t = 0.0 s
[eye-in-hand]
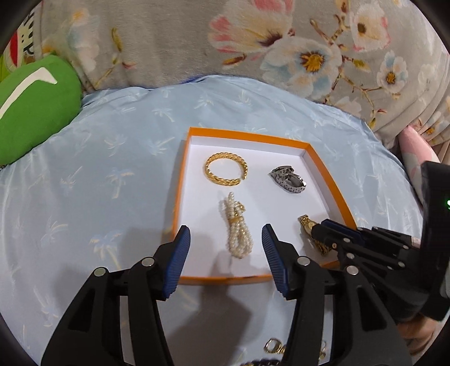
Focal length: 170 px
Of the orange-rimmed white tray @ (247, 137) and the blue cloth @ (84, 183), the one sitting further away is the orange-rimmed white tray.
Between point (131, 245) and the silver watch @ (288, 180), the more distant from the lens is the silver watch @ (288, 180).
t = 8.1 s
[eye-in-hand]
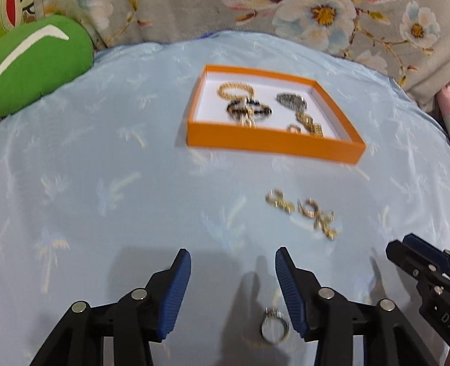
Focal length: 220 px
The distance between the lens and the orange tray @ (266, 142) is 21.6 cm.
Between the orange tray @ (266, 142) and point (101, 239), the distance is 17.8 cm.
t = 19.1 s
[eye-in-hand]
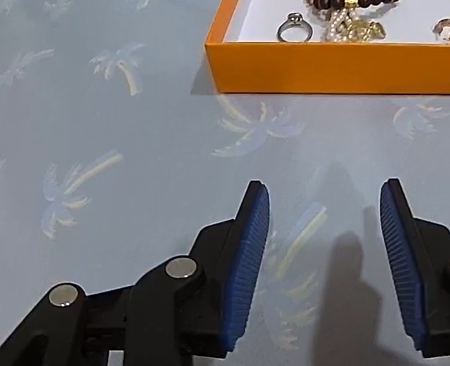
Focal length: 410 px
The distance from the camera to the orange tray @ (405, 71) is 16.5 cm.
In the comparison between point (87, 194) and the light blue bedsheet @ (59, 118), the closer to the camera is point (87, 194).
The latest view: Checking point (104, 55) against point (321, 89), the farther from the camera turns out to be point (104, 55).
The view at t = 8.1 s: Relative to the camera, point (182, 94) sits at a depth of 31.0 cm.
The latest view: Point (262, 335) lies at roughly 13.4 cm from the camera.
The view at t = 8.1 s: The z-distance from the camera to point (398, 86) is 46.4 cm.
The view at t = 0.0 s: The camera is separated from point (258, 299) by 12.7 cm.
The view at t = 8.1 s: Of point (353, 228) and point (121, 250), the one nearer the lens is point (121, 250).
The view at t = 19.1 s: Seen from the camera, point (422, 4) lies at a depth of 21.5 cm.
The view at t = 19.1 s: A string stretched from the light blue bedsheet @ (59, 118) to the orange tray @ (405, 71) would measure 18.7 cm.
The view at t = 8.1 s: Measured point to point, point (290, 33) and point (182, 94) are 37.3 cm apart.
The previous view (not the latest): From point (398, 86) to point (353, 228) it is 63.2 cm.
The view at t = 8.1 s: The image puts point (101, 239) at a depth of 14.2 cm.
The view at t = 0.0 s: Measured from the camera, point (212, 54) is 31.9 cm away.
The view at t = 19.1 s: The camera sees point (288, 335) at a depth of 13.2 cm.
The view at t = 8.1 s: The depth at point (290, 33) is 44.5 cm.
